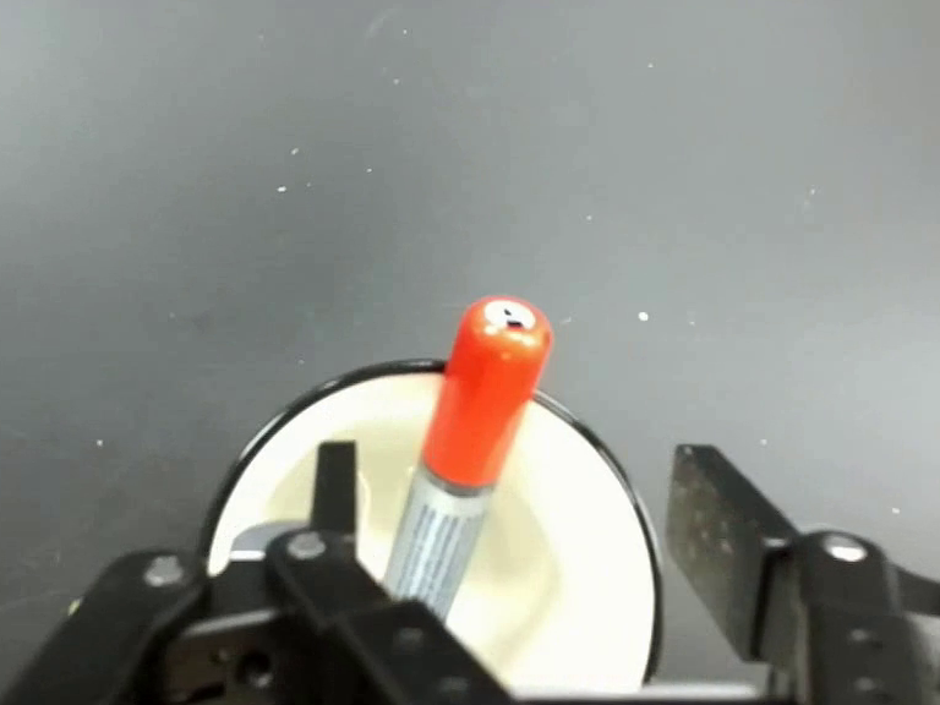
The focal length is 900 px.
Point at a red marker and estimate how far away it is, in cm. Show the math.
Position in the image: (471, 453)
Opposite edges: (423, 440), (502, 468)
Apparent size = √((502 − 423)² + (468 − 440)²) = 84 px
Real size ≈ 1.7 cm
Distance = focal length × real size ÷ apparent size = 900 × 1.7 ÷ 84 = 18.2 cm
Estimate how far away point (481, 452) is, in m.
0.178
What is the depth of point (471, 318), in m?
0.171
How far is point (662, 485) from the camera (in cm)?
27.8
